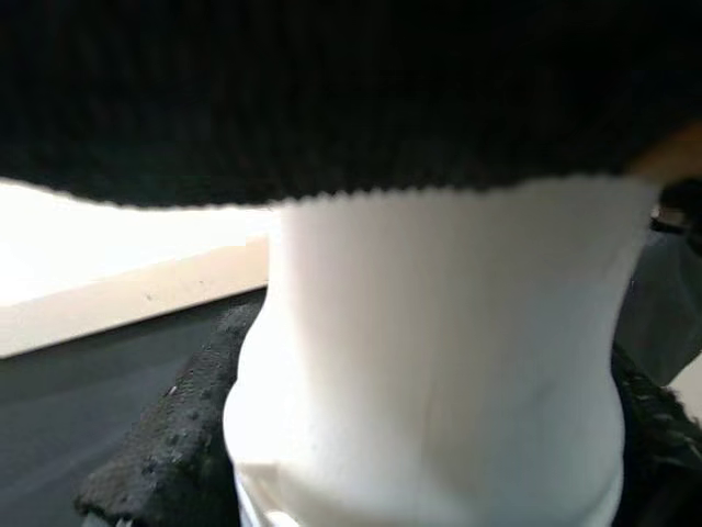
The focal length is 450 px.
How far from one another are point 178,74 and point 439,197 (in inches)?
1.40

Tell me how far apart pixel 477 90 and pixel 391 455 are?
0.163ft

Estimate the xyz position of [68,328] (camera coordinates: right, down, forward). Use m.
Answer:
(-0.154, 0.035, 0.233)

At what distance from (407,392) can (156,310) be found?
8.18 inches

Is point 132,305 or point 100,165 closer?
point 100,165

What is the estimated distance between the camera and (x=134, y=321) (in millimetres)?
236

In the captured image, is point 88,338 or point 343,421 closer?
point 343,421

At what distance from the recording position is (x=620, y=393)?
0.068 metres

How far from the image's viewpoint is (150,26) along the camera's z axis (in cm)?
5.3

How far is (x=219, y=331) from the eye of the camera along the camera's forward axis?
0.259ft

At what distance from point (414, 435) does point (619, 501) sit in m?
0.029

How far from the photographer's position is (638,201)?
5.7 centimetres

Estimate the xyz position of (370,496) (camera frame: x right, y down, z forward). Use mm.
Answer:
(1, 32, 61)

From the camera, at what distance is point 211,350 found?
7.2cm

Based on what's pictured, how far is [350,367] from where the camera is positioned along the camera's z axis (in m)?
0.061

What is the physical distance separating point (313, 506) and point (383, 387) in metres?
0.019

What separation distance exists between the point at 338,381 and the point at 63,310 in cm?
22.6

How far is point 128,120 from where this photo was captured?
2.23 inches

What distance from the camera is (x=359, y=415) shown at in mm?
62

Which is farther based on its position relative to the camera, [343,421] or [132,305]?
[132,305]

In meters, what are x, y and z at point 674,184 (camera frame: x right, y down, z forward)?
(0.043, -0.011, 0.062)
